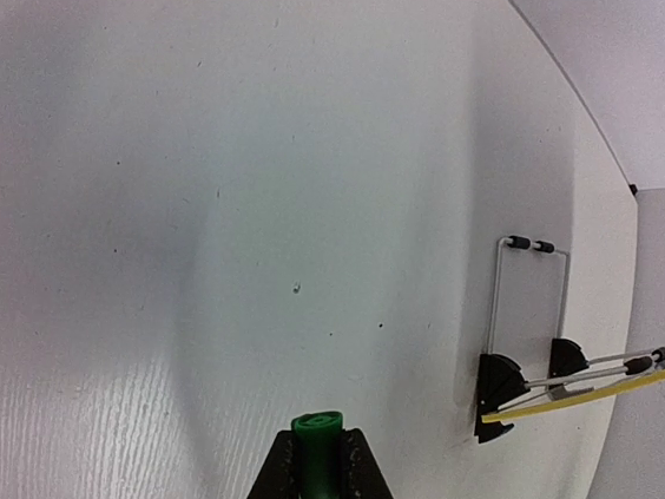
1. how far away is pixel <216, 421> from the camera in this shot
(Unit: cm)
Around 17.9 centimetres.
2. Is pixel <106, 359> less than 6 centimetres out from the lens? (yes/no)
No.
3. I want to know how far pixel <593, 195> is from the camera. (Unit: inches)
Close to 19.3 inches.
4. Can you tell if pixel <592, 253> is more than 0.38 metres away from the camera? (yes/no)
Yes.
